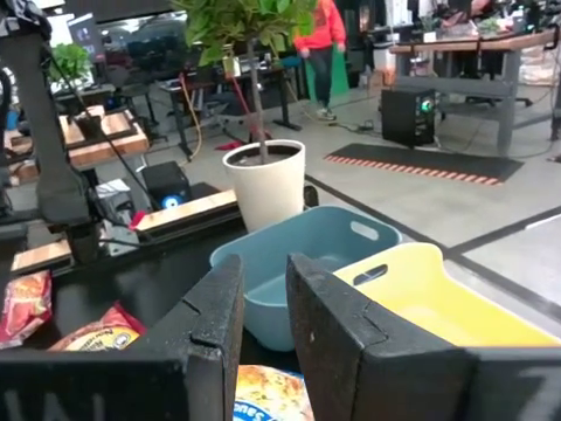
Measured at the fingertips, my distance to the blue bin at (268, 268) is 410 mm.
